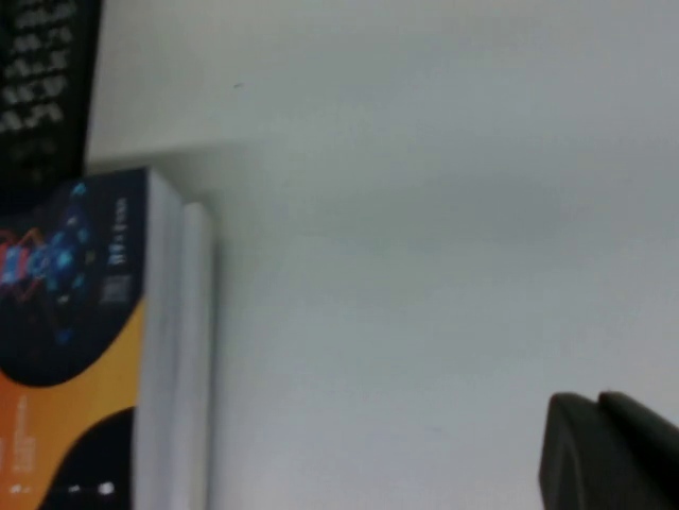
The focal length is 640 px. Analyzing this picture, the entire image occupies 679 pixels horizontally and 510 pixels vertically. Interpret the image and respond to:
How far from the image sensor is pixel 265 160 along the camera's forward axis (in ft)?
1.19

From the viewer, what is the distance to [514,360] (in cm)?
29.1

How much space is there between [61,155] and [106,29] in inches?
4.16

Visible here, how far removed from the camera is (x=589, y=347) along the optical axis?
0.939 ft

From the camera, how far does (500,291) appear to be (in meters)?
0.30

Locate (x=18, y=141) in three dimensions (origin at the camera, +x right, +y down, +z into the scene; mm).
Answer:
(-187, -72, 386)

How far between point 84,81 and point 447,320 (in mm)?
270

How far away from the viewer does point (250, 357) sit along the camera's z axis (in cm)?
31.9

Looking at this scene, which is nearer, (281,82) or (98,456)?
(98,456)

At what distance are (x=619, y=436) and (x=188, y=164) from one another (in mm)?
317

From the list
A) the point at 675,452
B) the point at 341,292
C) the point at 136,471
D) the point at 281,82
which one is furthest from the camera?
the point at 281,82

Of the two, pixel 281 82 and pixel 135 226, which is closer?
pixel 135 226

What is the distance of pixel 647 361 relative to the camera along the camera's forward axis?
0.916 feet

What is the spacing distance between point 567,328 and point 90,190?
0.25 meters

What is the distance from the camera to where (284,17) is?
1.326 ft

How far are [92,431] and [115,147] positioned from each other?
0.18 meters

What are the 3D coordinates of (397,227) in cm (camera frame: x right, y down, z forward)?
(3.5, -1.8, 32.9)

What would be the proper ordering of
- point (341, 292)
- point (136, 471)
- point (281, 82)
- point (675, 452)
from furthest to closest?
point (281, 82) > point (341, 292) > point (136, 471) > point (675, 452)

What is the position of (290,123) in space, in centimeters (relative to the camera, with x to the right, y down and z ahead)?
(-2.3, -8.0, 37.0)

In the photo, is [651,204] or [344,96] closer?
[651,204]

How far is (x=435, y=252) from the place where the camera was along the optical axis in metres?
0.32

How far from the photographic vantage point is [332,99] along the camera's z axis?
371 millimetres

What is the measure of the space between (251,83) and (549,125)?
0.572 ft
